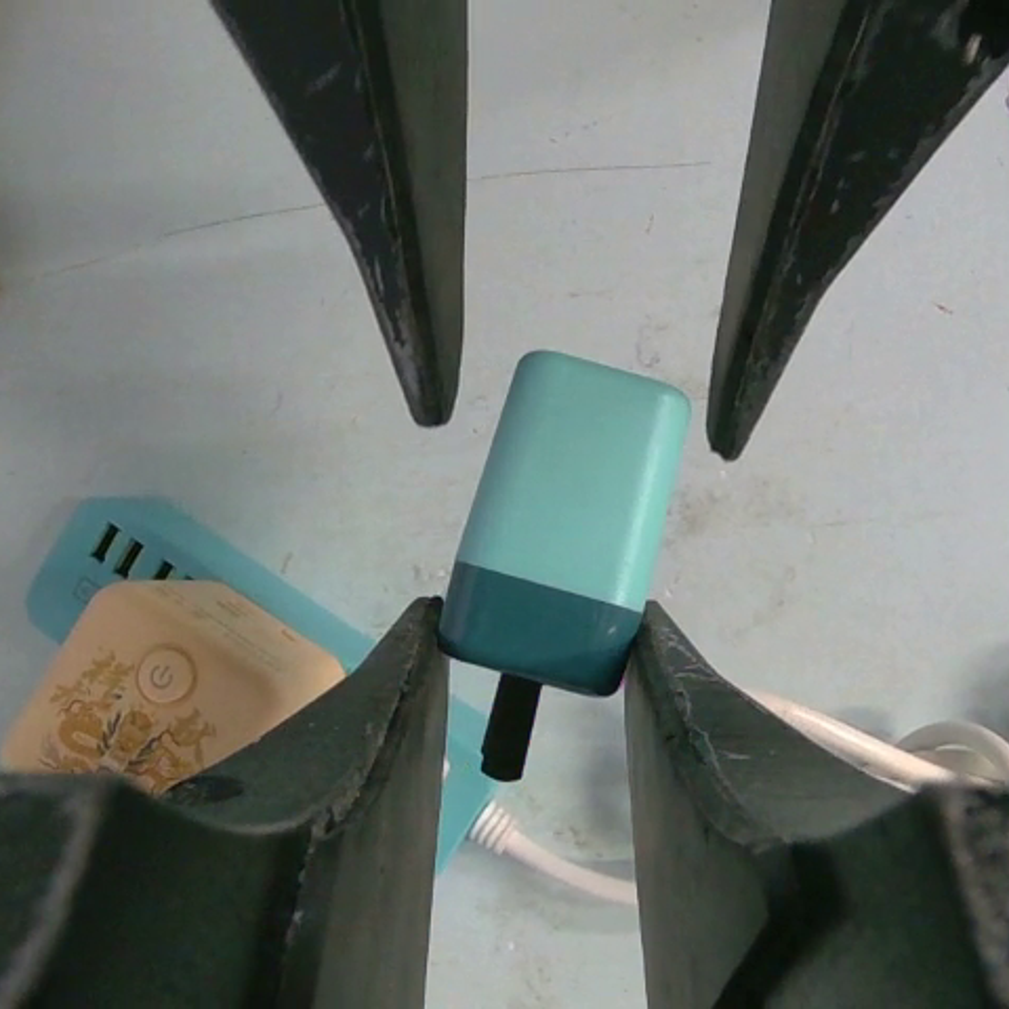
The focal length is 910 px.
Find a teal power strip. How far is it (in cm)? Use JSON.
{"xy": [131, 537], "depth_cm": 28.0}
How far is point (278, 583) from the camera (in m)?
0.302
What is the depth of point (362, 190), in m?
0.107
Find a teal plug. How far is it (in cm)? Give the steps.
Position in the image: (551, 572)
Opposite edges: (496, 776), (609, 369)
Apparent span = sqrt((609 - 496)^2 + (776 - 369)^2) = 422 px
True span: about 6.1 cm
Depth = focal length * true span / apparent span = 910 * 6.1 / 422 = 13.2 cm
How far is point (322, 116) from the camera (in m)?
0.099
